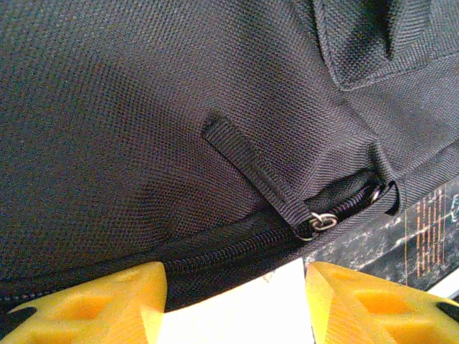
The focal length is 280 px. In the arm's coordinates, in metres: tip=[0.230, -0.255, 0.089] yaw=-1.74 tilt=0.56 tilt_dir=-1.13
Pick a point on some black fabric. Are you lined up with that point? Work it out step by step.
Black fabric: pixel (113, 180)
Going straight down, the gripper lands at: (212, 255)
Offset right in the picture ≈ -0.034 m
Offset up in the picture ≈ 0.033 m
Picture right, in the arm's axes = (cos(yaw), sin(yaw)) = (cos(-1.74), sin(-1.74)) = (-0.168, -0.986)
Picture up, in the arm's axes = (-sin(yaw), cos(yaw)) = (0.986, -0.168)
Move = offset right * picture right + offset up * picture up = -0.034 * (-0.168, -0.986) + 0.033 * (0.986, -0.168) = (0.038, 0.028) m
New position = tip + move = (0.230, -0.255) + (0.038, 0.028) = (0.268, -0.227) m
Distance to move = sqrt(0.038^2 + 0.028^2) = 0.047 m
Lined up (within 0.02 m)? 0.047 >= 0.02, so no
